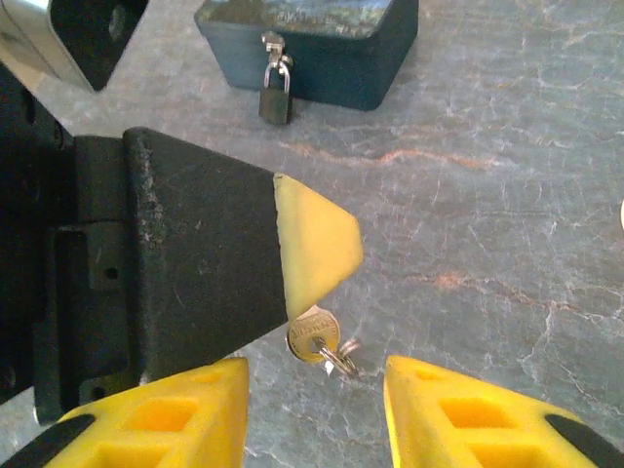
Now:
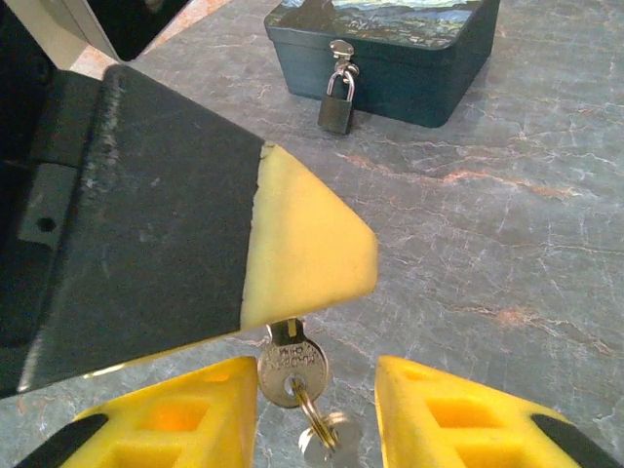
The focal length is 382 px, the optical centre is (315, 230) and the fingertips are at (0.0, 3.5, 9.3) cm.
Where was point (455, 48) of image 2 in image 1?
[379, 36]
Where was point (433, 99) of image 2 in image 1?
[365, 85]
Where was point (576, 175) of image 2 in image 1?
[497, 146]
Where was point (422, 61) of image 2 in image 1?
[350, 50]
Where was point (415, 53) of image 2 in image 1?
[342, 43]
